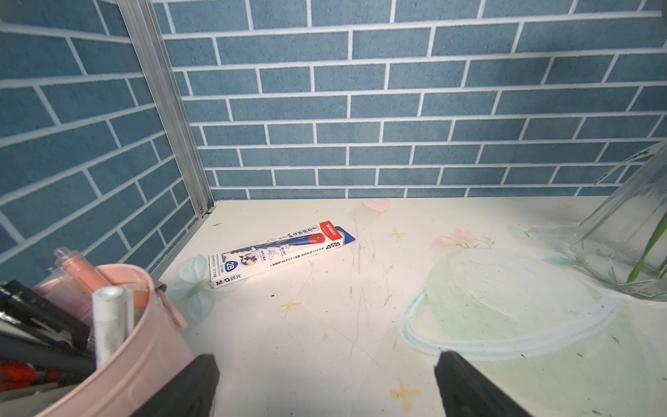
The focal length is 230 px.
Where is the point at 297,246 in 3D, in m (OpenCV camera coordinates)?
(-0.041, 0.031, 0.335)

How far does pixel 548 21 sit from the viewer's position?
33.2 cm

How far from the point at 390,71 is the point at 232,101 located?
263 mm

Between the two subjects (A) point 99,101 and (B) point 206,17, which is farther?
(B) point 206,17

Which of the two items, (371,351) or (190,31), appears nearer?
(371,351)

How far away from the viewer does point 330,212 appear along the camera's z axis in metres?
0.422

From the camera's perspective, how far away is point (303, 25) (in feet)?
1.113

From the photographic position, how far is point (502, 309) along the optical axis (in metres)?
0.249

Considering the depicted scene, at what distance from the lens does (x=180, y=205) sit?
452 millimetres

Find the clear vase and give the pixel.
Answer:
[628,235]

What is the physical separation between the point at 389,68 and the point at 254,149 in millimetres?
262

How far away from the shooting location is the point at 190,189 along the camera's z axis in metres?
0.455

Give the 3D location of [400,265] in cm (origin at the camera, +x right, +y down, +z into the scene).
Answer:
(9.7, 5.2, 30.6)

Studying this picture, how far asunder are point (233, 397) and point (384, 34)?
1.477 feet

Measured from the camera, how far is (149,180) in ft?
1.276

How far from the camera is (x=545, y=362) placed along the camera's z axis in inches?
8.08

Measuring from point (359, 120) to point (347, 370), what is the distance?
0.354m

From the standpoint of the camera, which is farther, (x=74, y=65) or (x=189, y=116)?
(x=189, y=116)
